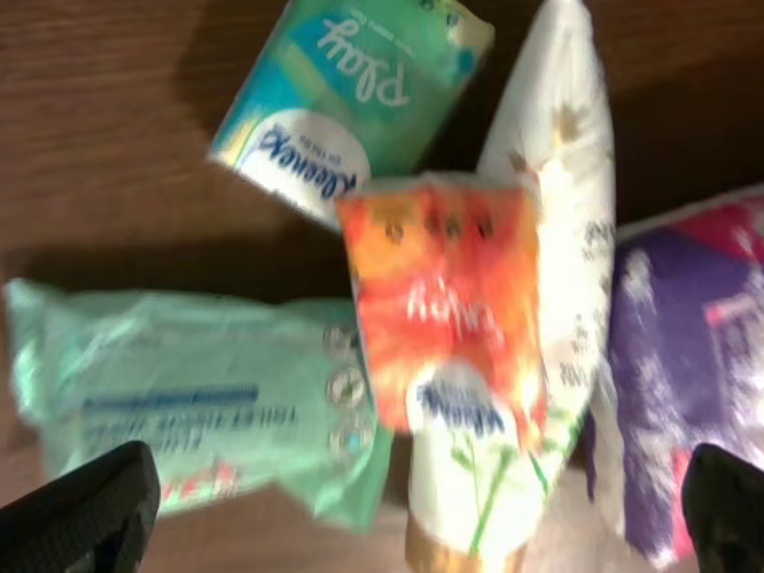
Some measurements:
- Distance from the jaw tips to the orange packet at pixel (441, 234) along the approach axis?
A) 54 mm
B) 109 mm
- A
- How much does the wrist need to advance for the fingertips to be even with the mint-green packet at pixel (219, 379)?
A) 32 mm
B) 58 mm
C) 18 mm
- B
- is the mint-green packet at pixel (219, 379) more right than the gripper fingers
A) No
B) Yes
- A
- how do i move the hand so it points straight at the orange packet at pixel (441, 234), left/right and up/down
A) right by 7 mm / down by 27 mm
B) right by 7 mm / up by 27 mm
- B
